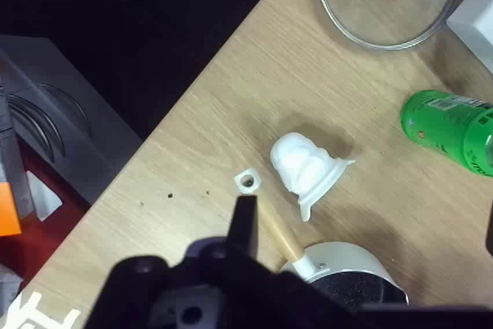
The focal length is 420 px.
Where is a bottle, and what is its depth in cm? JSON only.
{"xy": [478, 132], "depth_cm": 37.7}
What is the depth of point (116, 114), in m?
1.222
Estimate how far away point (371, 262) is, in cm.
52.0
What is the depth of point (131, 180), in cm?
50.6
